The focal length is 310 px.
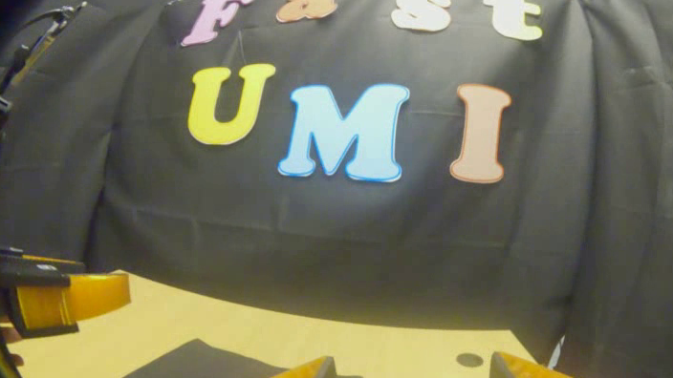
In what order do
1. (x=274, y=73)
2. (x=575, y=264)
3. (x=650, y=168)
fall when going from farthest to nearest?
(x=274, y=73), (x=575, y=264), (x=650, y=168)

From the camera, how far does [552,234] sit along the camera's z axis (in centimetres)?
66.4

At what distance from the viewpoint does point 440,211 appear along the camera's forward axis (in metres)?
0.769

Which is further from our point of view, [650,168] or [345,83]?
[345,83]

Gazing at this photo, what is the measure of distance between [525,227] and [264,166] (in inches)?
29.80

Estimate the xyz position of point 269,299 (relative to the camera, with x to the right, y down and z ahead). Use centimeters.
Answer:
(-21.2, 35.4, 83.5)

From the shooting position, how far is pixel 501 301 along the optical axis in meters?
0.713

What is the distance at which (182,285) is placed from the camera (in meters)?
0.904

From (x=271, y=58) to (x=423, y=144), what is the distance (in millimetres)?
590

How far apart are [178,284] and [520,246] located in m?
1.090

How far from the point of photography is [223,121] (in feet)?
3.030

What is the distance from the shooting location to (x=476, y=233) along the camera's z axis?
0.745 metres

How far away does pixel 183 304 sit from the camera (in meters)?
0.665

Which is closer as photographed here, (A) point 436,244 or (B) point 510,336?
(B) point 510,336

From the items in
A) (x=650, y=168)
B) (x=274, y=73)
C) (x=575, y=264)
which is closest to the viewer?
(x=650, y=168)

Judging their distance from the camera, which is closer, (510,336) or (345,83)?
(510,336)

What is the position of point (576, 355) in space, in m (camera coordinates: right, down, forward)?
(0.601, 0.495, 0.499)

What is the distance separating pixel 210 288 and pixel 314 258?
0.384m

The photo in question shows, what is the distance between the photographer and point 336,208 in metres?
0.810

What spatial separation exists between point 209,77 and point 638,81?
1289 millimetres

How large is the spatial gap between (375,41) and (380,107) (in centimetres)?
26.6

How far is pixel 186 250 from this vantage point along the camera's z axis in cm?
90.7

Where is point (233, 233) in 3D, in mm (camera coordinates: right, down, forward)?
(-311, 139, 873)
